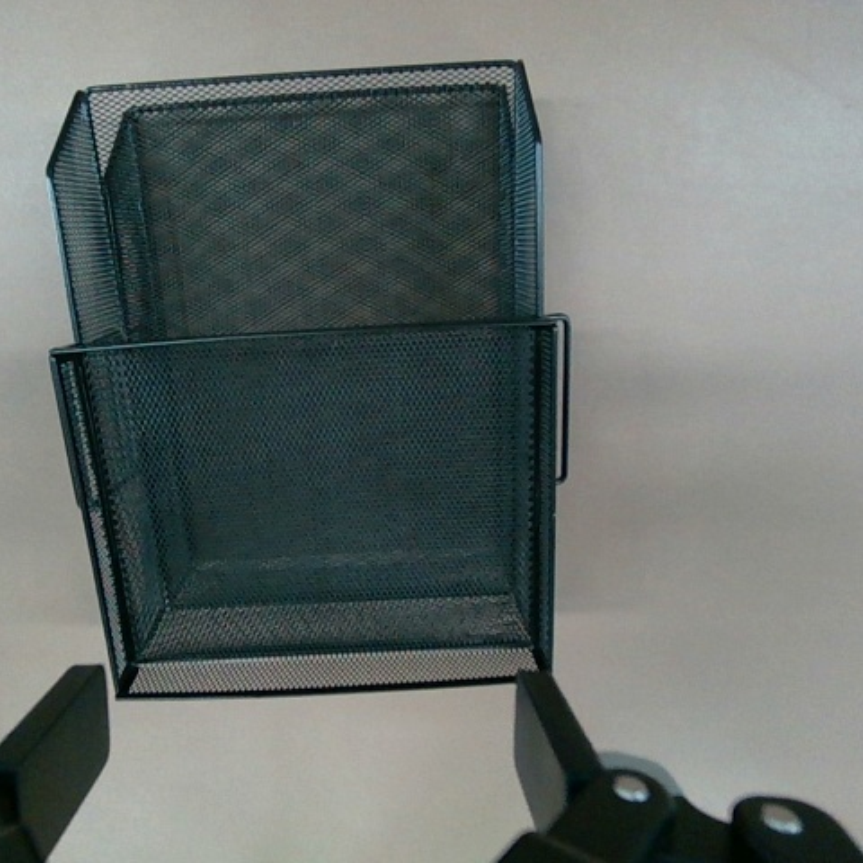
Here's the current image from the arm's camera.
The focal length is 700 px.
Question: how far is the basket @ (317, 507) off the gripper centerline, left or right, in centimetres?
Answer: left by 2.0 centimetres

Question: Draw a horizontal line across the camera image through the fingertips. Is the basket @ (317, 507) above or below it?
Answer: above

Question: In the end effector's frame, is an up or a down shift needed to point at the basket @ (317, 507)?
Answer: down

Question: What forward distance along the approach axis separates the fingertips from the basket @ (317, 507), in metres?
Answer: 0.350 metres

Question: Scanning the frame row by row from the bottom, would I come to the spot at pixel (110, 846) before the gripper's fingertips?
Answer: yes

